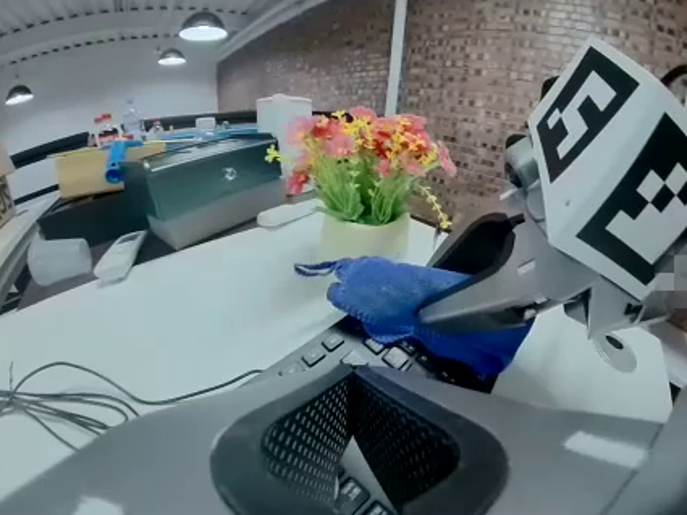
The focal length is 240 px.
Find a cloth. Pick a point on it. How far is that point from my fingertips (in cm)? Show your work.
Where the fingertips would meet: pixel (364, 365), depth ≈ 11.0 cm
Cloth: pixel (393, 291), depth ≈ 17.2 cm
Forward = object depth - fingertip depth = 17.2 - 11.0 = 6.2 cm
Right of the fingertips ≈ 2.5 cm
Down from the fingertips ≈ -2.6 cm
Distance = sqrt(forward^2 + right^2 + down^2) = sqrt(6.2^2 + 2.5^2 + (-2.6)^2) = 7.2 cm
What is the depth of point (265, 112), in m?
0.486
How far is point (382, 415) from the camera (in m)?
0.081
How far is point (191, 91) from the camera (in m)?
3.989
